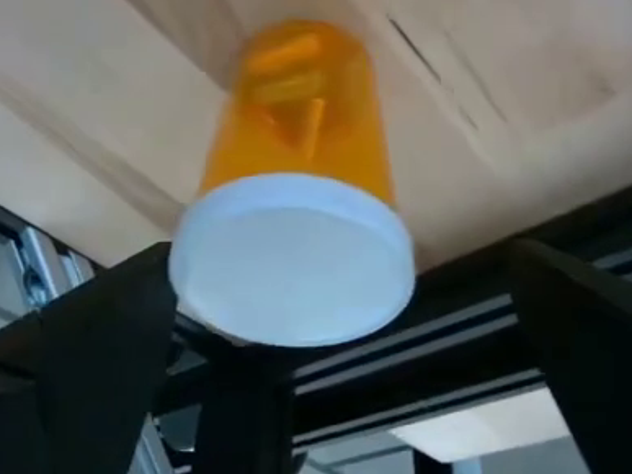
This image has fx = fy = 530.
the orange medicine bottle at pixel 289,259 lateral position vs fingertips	0.014 m left.
